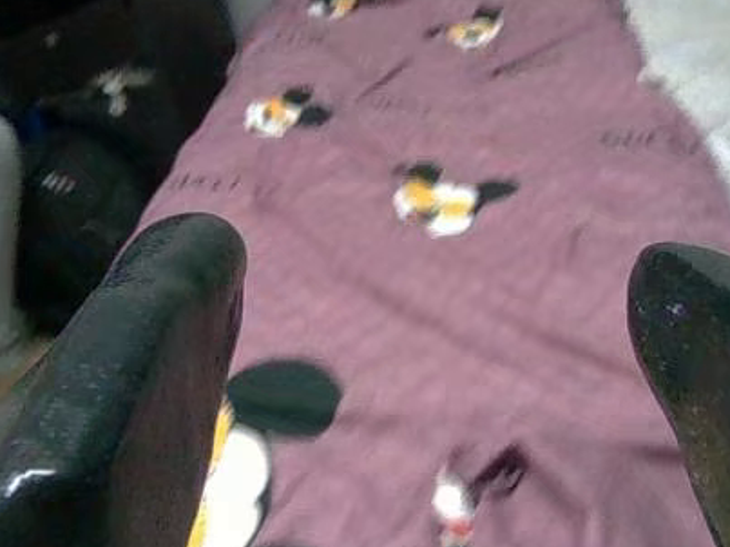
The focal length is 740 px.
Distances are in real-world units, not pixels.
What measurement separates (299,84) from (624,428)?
0.718 metres

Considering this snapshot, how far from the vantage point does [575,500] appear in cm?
40.3

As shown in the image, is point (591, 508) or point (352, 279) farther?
point (352, 279)

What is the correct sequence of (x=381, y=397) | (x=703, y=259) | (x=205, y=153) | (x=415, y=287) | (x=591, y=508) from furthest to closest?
(x=205, y=153) → (x=415, y=287) → (x=381, y=397) → (x=591, y=508) → (x=703, y=259)

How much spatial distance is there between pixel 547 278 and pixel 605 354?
0.350 ft

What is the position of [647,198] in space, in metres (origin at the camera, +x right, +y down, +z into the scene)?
(0.271, -0.072, 0.693)

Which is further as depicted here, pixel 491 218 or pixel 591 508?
pixel 491 218

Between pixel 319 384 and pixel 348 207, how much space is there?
24.8 centimetres

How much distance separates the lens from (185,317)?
7.6cm

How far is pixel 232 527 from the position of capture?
0.499 metres

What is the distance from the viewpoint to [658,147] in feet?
2.496

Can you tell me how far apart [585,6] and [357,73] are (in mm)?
370

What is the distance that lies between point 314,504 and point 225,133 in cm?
60.4

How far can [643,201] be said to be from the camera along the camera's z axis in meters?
0.689

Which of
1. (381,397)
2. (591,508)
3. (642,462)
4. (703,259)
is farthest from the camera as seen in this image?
(381,397)

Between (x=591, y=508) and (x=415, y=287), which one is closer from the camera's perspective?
(x=591, y=508)

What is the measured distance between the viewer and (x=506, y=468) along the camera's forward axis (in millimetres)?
439

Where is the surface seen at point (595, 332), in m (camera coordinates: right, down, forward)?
(0.177, 0.045, 0.565)

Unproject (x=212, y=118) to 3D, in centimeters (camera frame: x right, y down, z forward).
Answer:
(-21.3, -21.7, 101.9)

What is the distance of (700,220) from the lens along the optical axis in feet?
2.141

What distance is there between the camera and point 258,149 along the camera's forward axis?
0.921 m

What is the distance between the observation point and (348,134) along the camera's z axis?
0.904 m

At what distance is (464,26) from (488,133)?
0.331 meters
